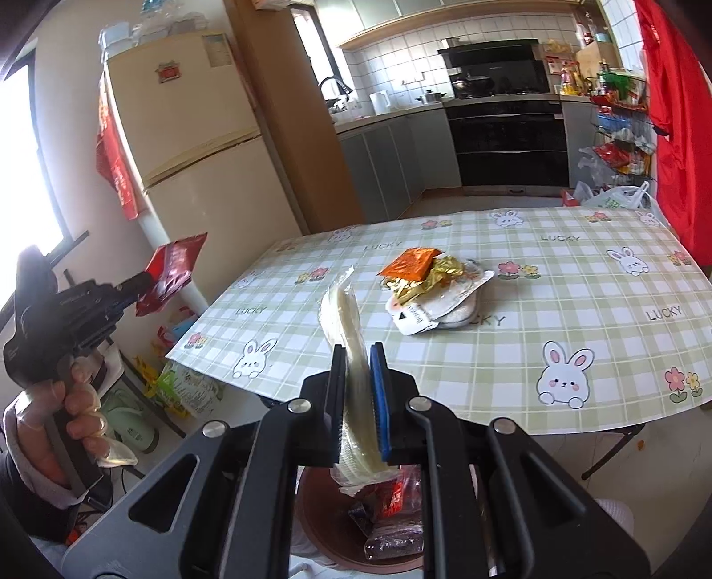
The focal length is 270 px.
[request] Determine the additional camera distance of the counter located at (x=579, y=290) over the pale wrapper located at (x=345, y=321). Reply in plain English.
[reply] The offset in depth of the counter located at (x=579, y=290) relative to the pale wrapper located at (x=345, y=321) is 19.2 cm.
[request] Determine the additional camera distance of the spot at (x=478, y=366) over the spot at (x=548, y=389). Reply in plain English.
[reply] The offset in depth of the spot at (x=478, y=366) relative to the spot at (x=548, y=389) is 6.5 cm.
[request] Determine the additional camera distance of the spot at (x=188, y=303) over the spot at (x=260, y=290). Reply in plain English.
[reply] The offset in depth of the spot at (x=188, y=303) relative to the spot at (x=260, y=290) is 46.7 cm.
